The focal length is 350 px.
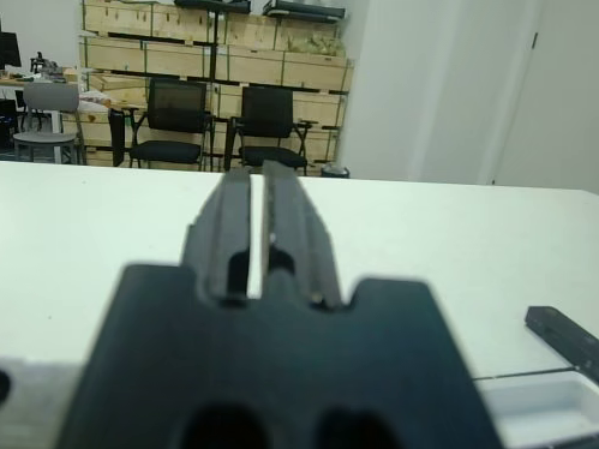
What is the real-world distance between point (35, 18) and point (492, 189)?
3.503 meters

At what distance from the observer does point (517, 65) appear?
2377 millimetres

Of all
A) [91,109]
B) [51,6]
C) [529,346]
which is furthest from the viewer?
[51,6]

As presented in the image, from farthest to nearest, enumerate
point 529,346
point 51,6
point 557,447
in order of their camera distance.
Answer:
point 51,6 > point 529,346 > point 557,447

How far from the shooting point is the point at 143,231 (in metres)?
0.408

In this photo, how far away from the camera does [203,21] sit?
204.0 centimetres

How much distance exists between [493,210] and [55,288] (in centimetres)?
64.6

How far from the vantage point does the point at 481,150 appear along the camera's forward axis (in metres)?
2.565

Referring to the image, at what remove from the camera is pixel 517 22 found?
89.47 inches

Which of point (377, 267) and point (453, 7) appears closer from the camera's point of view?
point (377, 267)

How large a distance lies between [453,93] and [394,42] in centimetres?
51.7

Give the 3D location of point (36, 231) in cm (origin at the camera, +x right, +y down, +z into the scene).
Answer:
(-30.0, 0.8, 37.3)

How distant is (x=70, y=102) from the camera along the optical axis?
5.930 ft

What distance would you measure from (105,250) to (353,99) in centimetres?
222.8

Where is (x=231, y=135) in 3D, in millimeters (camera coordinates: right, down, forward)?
(-411, -540, 2080)

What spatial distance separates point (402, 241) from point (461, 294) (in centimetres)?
11.0

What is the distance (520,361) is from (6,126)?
3.238m

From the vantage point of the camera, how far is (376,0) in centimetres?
213.0

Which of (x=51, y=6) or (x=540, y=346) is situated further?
(x=51, y=6)

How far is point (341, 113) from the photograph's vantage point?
2463 mm

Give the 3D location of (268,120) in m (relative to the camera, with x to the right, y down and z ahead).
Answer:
(-0.192, -0.644, 2.156)

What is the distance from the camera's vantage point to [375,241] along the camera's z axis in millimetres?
468

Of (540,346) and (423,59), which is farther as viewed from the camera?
(423,59)
